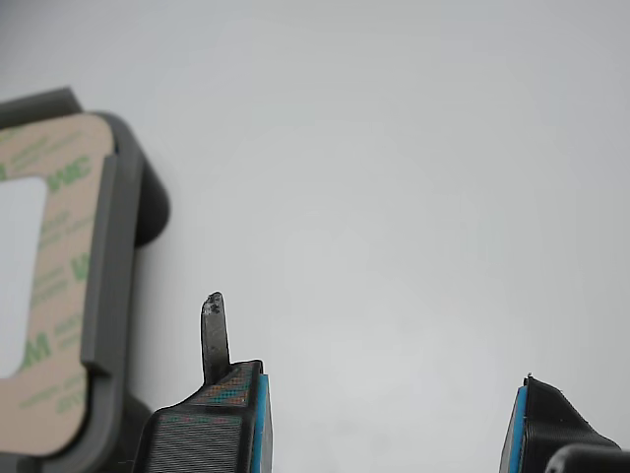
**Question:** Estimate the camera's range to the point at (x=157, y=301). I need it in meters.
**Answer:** around 0.310 meters

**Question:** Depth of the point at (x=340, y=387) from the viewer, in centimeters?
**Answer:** around 28.3 centimeters

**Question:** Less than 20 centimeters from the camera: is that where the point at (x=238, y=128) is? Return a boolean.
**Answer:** false

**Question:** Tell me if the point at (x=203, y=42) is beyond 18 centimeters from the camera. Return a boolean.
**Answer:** true

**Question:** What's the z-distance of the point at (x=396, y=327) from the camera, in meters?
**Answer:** around 0.292 meters

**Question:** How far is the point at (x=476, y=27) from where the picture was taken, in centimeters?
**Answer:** around 36.2 centimeters

